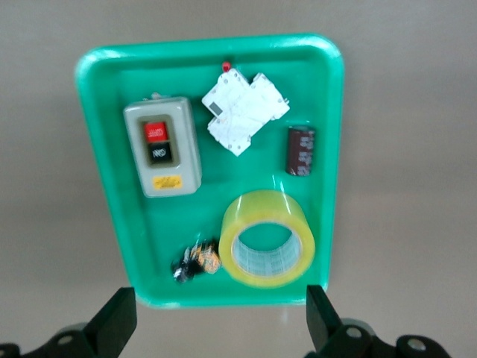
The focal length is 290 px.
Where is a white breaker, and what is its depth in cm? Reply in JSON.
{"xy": [245, 112], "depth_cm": 28.7}
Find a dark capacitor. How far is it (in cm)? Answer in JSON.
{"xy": [300, 148], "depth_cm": 30.6}
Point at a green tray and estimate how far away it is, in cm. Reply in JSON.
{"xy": [112, 186], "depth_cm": 32.6}
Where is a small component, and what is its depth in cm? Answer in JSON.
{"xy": [195, 259], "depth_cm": 36.7}
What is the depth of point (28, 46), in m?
0.29
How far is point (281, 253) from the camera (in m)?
0.38
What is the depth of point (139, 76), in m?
0.30
